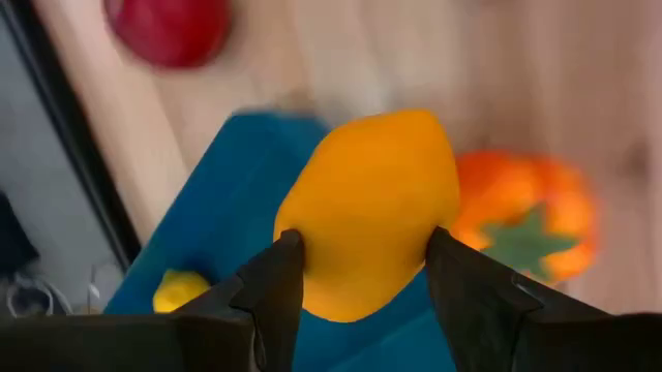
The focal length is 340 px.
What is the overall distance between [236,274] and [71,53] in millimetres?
326

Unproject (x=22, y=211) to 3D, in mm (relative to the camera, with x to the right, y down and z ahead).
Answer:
(-1841, 131, 1957)

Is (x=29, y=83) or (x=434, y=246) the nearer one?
(x=434, y=246)

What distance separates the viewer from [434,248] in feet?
0.31

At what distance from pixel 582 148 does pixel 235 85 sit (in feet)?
0.73

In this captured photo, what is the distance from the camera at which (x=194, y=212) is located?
0.24 metres

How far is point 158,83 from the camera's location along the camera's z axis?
10.46 inches

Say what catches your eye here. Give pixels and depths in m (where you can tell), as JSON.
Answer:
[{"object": "teal tray", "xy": [202, 227]}, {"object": "orange citrus", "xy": [368, 211], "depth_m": 0.094}]

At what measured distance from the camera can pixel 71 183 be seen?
319mm

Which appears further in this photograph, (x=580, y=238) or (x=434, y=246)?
(x=580, y=238)

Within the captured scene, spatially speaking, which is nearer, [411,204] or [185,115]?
[411,204]

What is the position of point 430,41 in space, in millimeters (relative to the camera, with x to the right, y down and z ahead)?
(55, -84, 189)

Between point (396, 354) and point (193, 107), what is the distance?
249mm

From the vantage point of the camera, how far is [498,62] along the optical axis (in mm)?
181

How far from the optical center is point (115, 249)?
32.8 cm

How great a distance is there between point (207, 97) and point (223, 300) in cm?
22.4

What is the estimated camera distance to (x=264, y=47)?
0.739 ft

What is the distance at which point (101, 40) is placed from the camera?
0.893 feet
